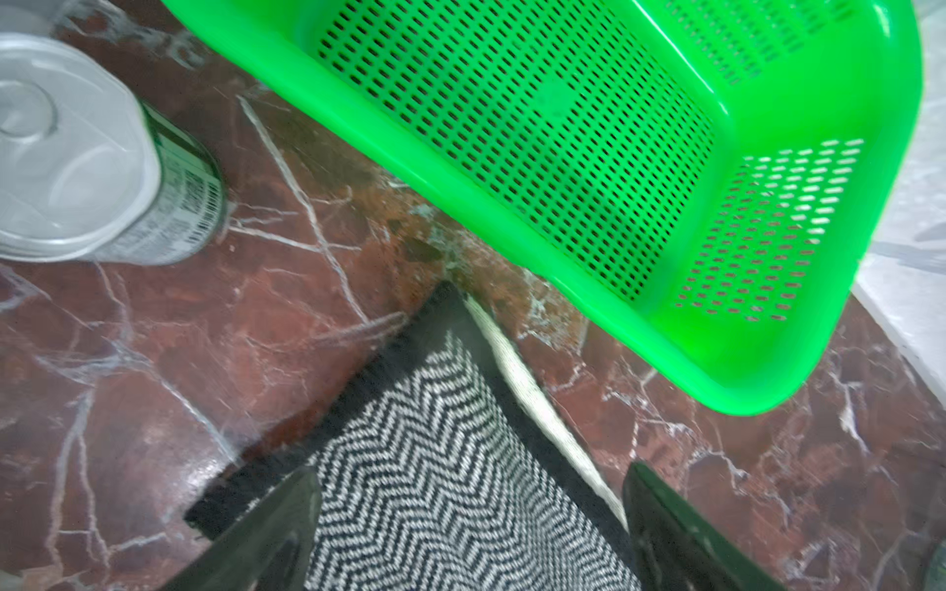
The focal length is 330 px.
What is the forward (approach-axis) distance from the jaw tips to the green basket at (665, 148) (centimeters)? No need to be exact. 22 cm
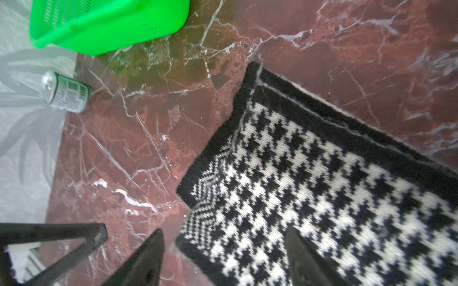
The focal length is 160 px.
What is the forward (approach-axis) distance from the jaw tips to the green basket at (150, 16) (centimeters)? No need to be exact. 22 cm
